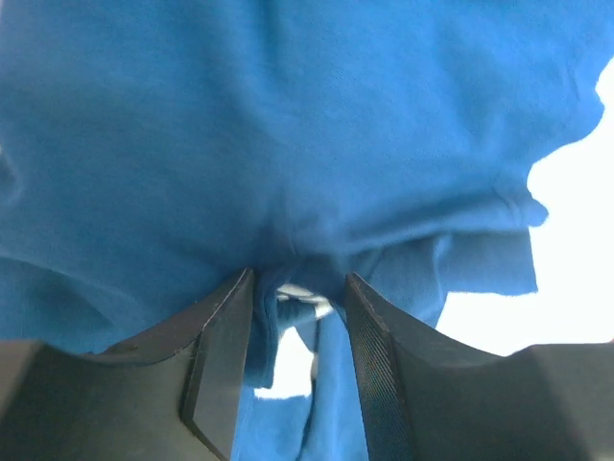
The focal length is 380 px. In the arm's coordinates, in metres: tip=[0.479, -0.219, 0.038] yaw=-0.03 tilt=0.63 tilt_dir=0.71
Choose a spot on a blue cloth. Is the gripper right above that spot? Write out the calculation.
Blue cloth: at (190, 141)
Spot straight below the gripper: (285, 268)
Error right in the picture ≈ -0.032 m
Error up in the picture ≈ 0.055 m
Picture right, in the arm's axes = (cos(yaw), sin(yaw)) = (cos(-0.03), sin(-0.03)) = (1.000, -0.030)
Picture up, in the arm's axes = (-sin(yaw), cos(yaw)) = (0.030, 1.000)
Move = error right × picture right + error up × picture up = -0.032 × (1.000, -0.030) + 0.055 × (0.030, 1.000) = (-0.030, 0.056) m
New position = tip + move = (0.479, -0.219) + (-0.030, 0.056) = (0.449, -0.163) m
Distance to move = √((-0.030)² + 0.056²) = 0.064 m
Lined up (within 0.02 m)? 0.064 ≥ 0.02, so no
